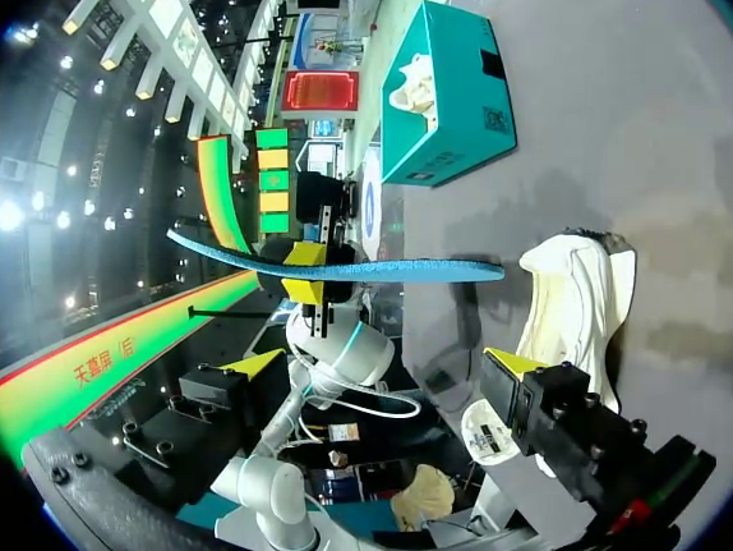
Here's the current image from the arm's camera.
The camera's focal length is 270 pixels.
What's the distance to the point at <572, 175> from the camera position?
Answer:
Somewhere near 24.0cm.
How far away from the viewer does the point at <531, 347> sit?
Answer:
Roughly 23.2cm from the viewpoint.
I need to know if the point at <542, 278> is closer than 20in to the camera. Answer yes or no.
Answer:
yes
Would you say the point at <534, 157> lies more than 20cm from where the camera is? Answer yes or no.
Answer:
yes
